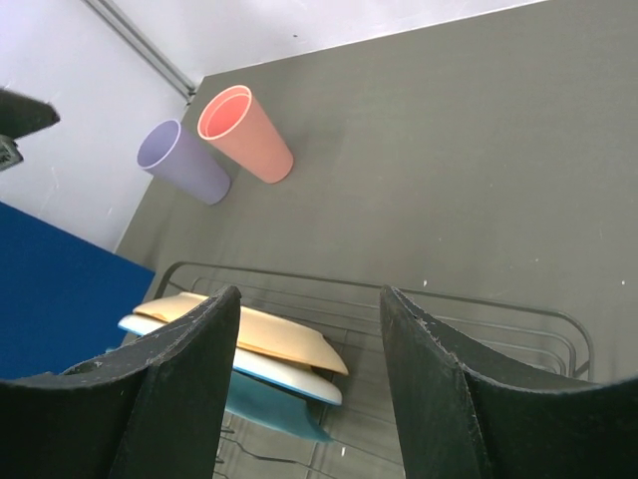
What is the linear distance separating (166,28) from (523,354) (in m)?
0.82

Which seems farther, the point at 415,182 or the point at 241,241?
the point at 241,241

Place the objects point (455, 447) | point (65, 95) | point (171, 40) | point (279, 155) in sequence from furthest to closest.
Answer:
point (171, 40) → point (65, 95) → point (279, 155) → point (455, 447)

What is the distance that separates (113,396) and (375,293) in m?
0.39

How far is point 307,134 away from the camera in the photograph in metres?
0.61

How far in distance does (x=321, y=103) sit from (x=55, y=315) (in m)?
0.49

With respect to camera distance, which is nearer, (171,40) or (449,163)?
(449,163)

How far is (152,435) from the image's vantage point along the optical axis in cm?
6.9

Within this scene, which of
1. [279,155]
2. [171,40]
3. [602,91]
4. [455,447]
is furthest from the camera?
[171,40]

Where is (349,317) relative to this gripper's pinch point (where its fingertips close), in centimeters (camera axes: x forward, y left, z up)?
(28.7, -3.8, -6.3)

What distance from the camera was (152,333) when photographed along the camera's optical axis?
96mm

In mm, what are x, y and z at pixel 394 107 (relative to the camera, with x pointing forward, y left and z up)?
(543, -105, 189)

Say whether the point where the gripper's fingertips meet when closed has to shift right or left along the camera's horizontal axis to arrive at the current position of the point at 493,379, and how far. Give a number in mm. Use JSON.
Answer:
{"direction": "right", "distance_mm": 34}

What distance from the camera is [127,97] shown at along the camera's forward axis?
0.79 m

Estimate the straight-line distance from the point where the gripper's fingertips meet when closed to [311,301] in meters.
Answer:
0.32

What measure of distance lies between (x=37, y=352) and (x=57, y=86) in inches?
18.50

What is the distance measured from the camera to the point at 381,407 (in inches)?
14.84

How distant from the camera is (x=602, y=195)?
364mm

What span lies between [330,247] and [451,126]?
21.3 cm

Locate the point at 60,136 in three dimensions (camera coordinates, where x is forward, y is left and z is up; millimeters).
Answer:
(699, 468, 193)

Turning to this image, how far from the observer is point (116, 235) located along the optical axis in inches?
31.49

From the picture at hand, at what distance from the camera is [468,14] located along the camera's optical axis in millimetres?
550

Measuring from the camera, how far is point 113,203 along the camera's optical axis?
2.592ft

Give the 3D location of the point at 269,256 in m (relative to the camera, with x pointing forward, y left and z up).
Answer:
(0.533, 0.067, -0.019)

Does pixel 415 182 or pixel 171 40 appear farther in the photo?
pixel 171 40

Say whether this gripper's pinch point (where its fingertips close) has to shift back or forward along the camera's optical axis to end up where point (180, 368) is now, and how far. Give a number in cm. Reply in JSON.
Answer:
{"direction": "back", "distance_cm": 6.6}

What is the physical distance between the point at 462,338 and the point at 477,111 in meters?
0.45
